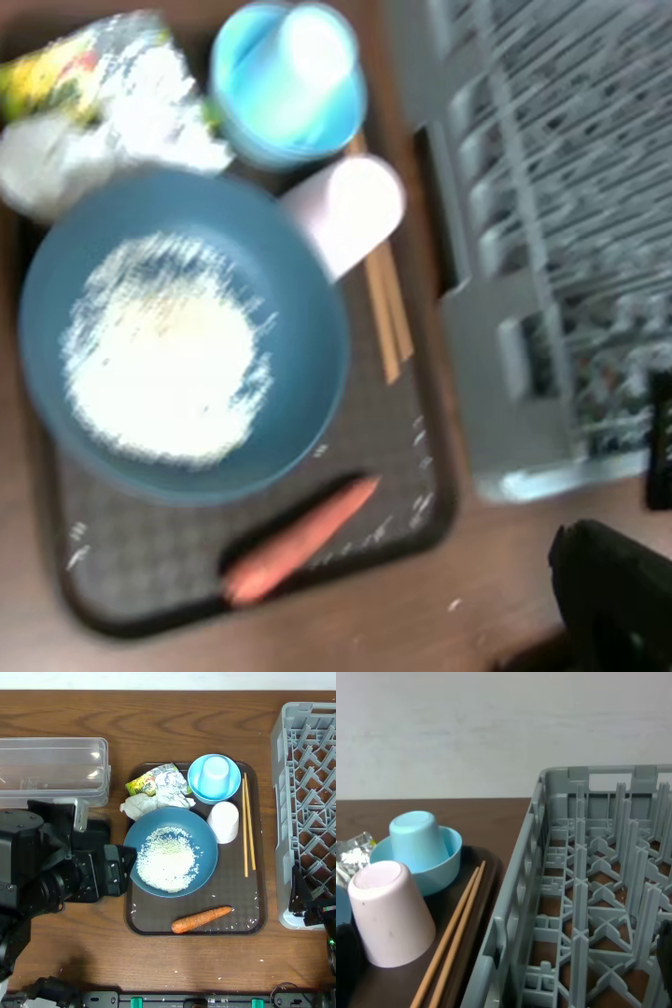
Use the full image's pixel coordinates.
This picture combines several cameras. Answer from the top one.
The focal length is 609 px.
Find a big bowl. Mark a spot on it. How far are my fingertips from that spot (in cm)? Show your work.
Where the fingertips would meet: pixel (262, 551), depth ≈ 9.5 cm
Big bowl: pixel (180, 336), depth ≈ 40.1 cm
Forward = object depth - fingertip depth = 40.1 - 9.5 = 30.6 cm
Right of the fingertips ≈ -5.7 cm
Down from the fingertips ≈ -3.4 cm
Straight-line distance = √(forward² + right² + down²) = √(30.6² + (-5.7)² + (-3.4)²) = 31.3 cm
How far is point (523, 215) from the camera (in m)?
0.44
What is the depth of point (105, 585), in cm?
35.3
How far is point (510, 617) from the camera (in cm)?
47.1
